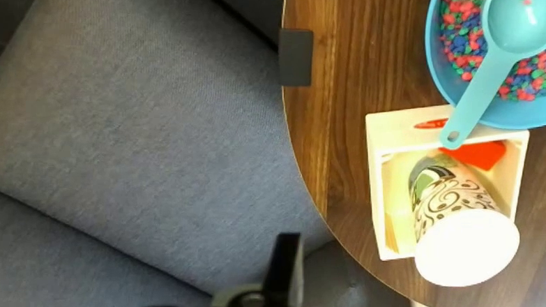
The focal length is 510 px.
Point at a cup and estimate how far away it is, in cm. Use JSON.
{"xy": [466, 233], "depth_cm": 42.1}
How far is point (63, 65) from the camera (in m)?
1.09
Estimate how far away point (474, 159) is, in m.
0.48
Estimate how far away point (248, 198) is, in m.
1.32
